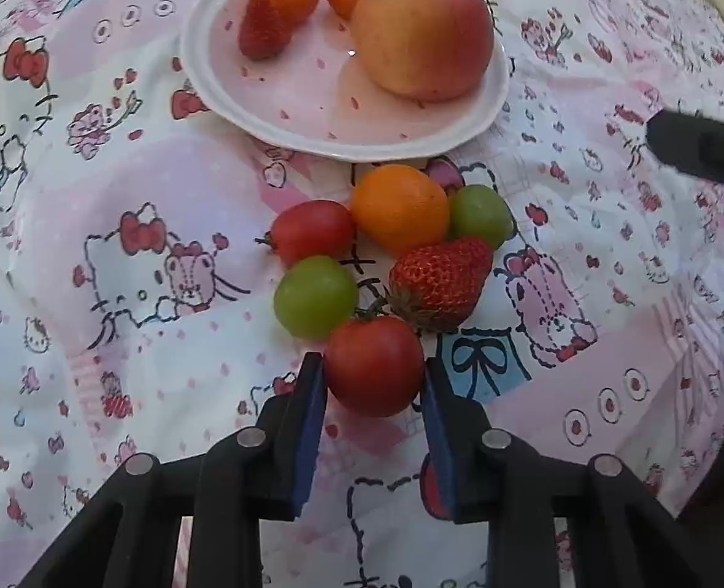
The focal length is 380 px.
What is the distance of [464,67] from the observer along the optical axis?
16.7cm

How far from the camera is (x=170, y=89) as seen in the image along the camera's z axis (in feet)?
0.562

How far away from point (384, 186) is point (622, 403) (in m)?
0.161

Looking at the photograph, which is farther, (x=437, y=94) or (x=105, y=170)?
(x=437, y=94)

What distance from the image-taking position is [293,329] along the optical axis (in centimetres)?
14.7

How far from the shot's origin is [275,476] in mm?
71

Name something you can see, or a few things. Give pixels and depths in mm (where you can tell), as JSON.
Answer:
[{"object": "white plate", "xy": [270, 120]}, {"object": "red cherry tomato", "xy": [375, 366], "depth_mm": 107}, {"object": "strawberry", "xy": [261, 28], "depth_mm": 166}, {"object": "pink cartoon-print cloth", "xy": [62, 246], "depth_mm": 130}, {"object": "large peach-coloured apple", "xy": [422, 34], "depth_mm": 149}, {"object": "green grape", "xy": [315, 296], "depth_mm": 141}]

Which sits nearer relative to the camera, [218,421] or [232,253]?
[218,421]

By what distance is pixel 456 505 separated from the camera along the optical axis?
6.6 centimetres

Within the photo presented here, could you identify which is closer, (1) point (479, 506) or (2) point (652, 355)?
(1) point (479, 506)

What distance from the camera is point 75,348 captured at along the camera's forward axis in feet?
0.436

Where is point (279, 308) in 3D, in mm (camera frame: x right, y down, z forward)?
(-32, 6, 145)

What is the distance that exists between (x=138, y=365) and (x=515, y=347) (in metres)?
0.169

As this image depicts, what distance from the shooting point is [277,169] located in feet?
0.557

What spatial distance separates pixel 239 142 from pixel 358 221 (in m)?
0.072

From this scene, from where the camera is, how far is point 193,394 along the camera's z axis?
0.138 metres

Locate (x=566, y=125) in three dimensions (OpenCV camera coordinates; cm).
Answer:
(13.6, -11.0, 20.6)

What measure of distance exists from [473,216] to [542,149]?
0.081 meters
